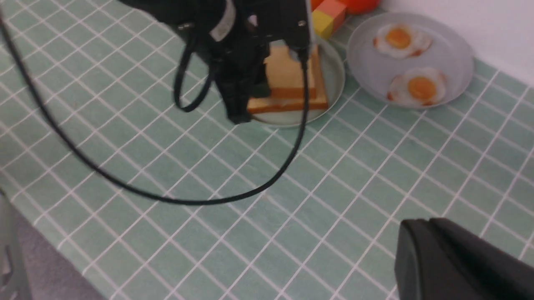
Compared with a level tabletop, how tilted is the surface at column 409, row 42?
roughly 5°
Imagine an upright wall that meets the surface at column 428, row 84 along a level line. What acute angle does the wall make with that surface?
roughly 88°
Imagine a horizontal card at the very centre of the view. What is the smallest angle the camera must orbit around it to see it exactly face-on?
roughly 29°
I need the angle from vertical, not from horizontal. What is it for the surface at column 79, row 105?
roughly 90°
